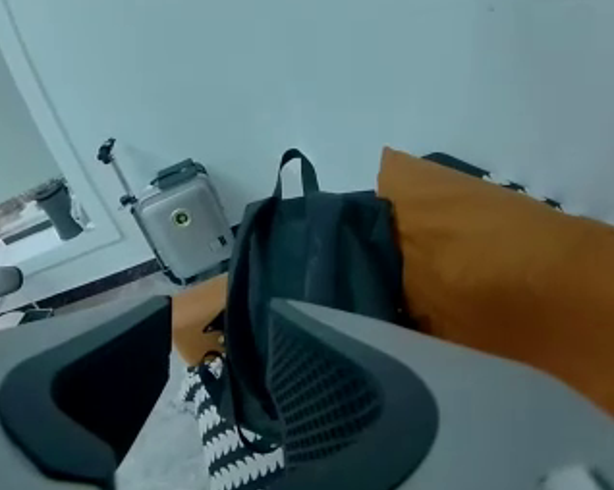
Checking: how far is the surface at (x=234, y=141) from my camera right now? 1.33 m
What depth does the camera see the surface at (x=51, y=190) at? 1.10 m
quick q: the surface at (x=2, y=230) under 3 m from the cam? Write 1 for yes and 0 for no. 1
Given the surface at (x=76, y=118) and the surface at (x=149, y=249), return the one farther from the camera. the surface at (x=149, y=249)
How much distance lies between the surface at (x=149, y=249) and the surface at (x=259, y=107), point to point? 0.98 m
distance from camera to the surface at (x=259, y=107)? 1.28 m
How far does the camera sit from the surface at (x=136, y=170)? 1.19 m
